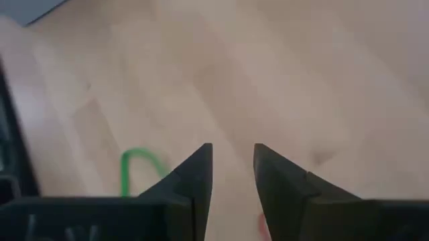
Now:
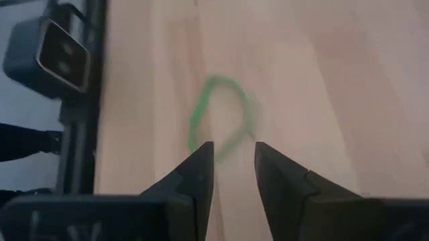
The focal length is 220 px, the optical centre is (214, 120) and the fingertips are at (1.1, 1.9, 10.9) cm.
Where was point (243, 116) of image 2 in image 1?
[159, 174]
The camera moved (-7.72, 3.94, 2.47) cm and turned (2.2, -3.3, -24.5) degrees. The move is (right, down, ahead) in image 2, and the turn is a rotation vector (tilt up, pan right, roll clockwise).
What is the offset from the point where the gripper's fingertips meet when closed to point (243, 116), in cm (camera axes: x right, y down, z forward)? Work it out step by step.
Match in image 1: (159, 174)
Lens distortion: small
Corrected for the turn = (159, 174) rotated by (-2.2, 3.3, 24.5) degrees = (153, 157)
Shift in x = 153 - 243 = -90 px
Pixels from centre = 153 - 214 = -61 px
Depth = (focal length * move right - pixels from centre * move ahead) / shift = (220 * (-7.72) - (-61) * 2.47) / (-90) = (-1698.4 - (-150.67)) / (-90) = -1547.73 / (-90) = 17.2 cm
Right of the camera = (x - centre x) * depth / focal length = (243 - 214) * 17.2 / 220 = 2.3 cm
Down from the camera = (y - centre y) * depth / focal length = (116 - 120) * 17.2 / 220 = -0.3 cm
Offset = (right, down, depth) - fingertips = (2.3, -0.3, 17.2) - (1.1, 1.9, 10.9) = (1.2, -2.2, 6.3) cm
Would the fingertips close on that exact spot? no
